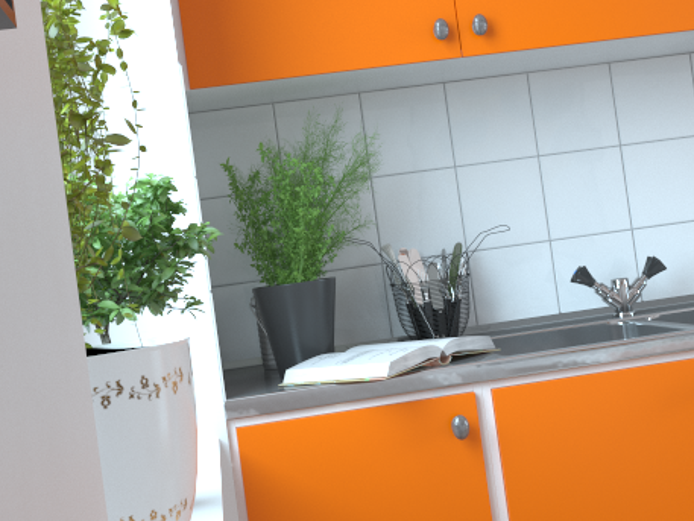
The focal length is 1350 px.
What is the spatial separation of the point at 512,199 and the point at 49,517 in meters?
2.36

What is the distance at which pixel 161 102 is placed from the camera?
2182mm

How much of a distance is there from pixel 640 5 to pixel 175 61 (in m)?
0.95

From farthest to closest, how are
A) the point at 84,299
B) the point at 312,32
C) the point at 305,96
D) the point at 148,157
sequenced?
1. the point at 305,96
2. the point at 312,32
3. the point at 148,157
4. the point at 84,299

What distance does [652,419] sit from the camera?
226cm

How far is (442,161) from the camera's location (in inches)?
114

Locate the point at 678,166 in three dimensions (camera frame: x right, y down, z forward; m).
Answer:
(0.73, -0.21, 2.96)

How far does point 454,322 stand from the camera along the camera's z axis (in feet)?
9.07

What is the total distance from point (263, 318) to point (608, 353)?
2.03 ft

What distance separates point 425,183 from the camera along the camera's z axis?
290 centimetres

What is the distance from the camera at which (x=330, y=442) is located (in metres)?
2.20

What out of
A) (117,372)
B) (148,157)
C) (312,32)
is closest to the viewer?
(117,372)

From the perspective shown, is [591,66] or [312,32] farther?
[591,66]

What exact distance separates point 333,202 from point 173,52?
1.96ft

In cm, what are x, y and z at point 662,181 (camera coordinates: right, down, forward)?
(70, -17, 296)

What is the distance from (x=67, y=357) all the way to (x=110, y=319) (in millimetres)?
702

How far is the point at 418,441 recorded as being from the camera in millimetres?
2217

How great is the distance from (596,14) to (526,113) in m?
0.39

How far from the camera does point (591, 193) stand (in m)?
2.94

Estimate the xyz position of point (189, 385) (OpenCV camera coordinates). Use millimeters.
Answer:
(-142, 112, 1219)

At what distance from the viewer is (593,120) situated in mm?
2941

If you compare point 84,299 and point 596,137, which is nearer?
point 84,299

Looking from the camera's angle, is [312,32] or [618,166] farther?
[618,166]
